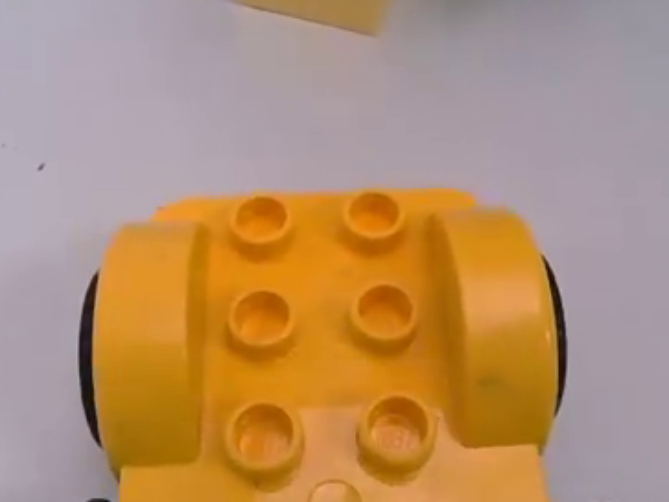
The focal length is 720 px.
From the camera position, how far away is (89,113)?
0.476 feet

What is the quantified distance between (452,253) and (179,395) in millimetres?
38

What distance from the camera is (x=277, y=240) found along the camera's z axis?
0.101 meters

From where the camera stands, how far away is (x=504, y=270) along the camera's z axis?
0.293 ft

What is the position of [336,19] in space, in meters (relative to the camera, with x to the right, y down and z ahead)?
(0.000, -0.050, 0.159)

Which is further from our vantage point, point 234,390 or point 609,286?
point 609,286

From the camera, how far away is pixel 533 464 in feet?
0.284

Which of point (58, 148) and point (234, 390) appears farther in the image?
point (58, 148)

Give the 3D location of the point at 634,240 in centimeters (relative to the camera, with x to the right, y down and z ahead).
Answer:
(5.6, -0.2, 13.3)

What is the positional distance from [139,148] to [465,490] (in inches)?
3.60

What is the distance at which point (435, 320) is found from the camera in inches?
3.79

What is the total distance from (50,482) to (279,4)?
10.8cm

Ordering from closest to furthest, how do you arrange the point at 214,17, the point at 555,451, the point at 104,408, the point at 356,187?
the point at 104,408 → the point at 555,451 → the point at 356,187 → the point at 214,17

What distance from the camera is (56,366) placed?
115 mm

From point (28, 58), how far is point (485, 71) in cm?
9.7

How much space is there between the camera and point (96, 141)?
141 millimetres

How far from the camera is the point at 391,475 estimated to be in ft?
0.279

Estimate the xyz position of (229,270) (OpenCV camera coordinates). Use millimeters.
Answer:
(-15, 3, 101)

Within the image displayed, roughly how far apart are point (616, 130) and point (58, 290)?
0.113 metres

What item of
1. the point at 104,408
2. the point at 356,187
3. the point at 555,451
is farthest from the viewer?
the point at 356,187

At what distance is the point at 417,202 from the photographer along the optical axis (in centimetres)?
10.9
